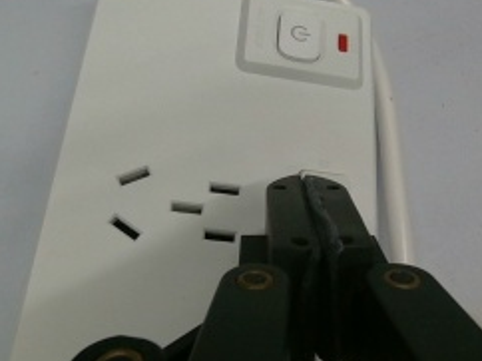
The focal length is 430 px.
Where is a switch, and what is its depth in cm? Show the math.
Position in the image: (299, 24)
Edges: (280, 34), (321, 38)
Size in the image = √((321 − 280)² + (38 − 34)²) = 41 px
Actual size ≈ 1.3 cm
Depth = focal length × actual size ÷ size in the image = 430 × 1.3 ÷ 41 = 13.6 cm
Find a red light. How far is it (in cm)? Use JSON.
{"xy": [341, 34], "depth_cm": 13.3}
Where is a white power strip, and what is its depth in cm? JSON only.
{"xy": [212, 112], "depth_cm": 12.0}
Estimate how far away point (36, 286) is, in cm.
9.9
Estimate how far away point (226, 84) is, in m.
0.12
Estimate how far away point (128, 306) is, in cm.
10.1
